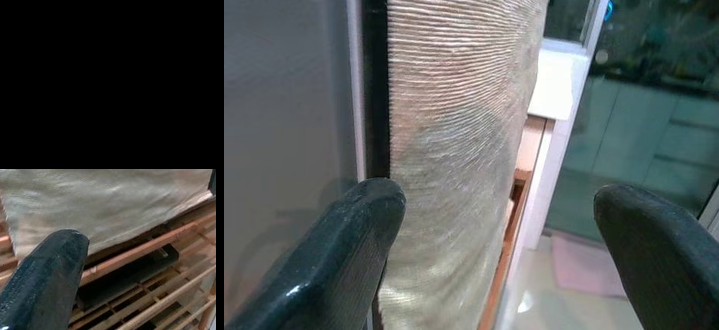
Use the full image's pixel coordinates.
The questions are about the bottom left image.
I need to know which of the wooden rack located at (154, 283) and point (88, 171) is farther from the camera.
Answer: wooden rack located at (154, 283)
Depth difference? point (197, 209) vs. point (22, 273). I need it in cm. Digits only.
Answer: 38
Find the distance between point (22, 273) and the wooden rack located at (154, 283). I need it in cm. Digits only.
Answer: 54
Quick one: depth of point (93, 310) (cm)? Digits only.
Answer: 52
